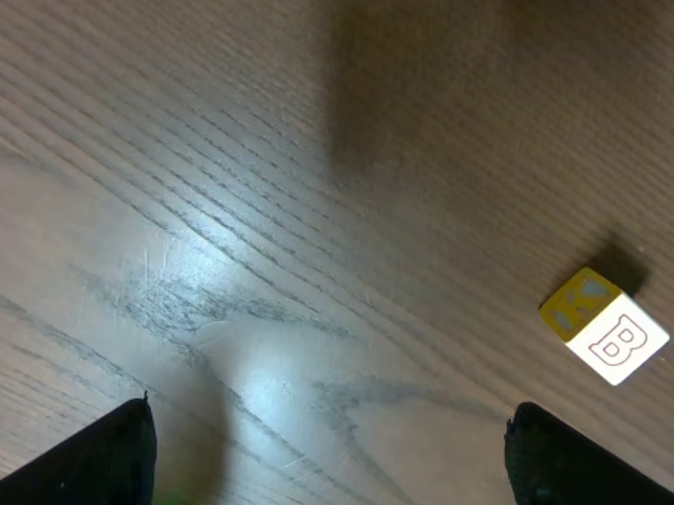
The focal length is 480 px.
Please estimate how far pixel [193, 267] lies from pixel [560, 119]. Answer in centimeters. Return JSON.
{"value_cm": 16.3}
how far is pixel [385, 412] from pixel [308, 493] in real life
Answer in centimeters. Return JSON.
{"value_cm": 6.3}
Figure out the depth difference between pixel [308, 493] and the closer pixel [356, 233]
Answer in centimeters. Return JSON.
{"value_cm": 4.4}
